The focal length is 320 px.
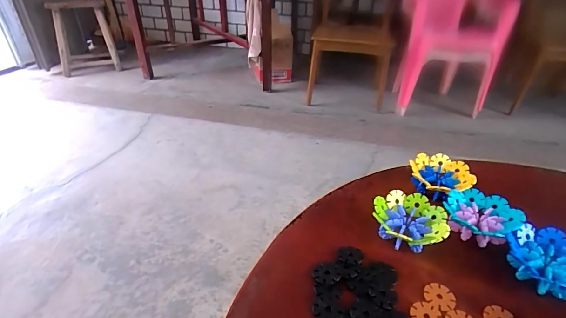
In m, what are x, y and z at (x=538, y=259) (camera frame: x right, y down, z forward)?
(0.290, 0.114, 0.361)

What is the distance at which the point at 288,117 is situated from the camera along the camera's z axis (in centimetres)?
172.8

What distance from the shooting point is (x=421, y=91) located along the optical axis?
5.566 ft

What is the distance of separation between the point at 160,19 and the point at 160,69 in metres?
0.479

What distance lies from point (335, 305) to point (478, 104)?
1.711 metres

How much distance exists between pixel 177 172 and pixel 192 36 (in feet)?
5.350

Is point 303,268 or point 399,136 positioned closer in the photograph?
point 303,268

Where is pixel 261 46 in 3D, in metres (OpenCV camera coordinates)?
(-0.118, -0.630, 1.777)

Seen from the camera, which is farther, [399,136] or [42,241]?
[399,136]

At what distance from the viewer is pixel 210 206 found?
1.231 metres

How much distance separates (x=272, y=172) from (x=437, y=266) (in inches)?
41.31

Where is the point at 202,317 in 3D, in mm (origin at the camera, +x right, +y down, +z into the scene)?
(-219, 433, 868)

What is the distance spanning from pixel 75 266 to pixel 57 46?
162.3 centimetres

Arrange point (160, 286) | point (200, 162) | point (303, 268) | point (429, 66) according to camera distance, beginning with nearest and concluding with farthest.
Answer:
point (303, 268), point (160, 286), point (200, 162), point (429, 66)

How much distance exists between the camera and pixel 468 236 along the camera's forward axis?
41.3 cm

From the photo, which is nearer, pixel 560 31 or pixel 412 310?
pixel 412 310

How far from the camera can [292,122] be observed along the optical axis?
1715mm

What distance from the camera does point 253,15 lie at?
1778 mm

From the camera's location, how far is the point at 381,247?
15.94 inches

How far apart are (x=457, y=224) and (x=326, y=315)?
0.731 feet

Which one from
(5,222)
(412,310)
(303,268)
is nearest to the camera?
(412,310)

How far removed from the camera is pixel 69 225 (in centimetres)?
111.3

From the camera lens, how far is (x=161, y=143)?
1.558 meters
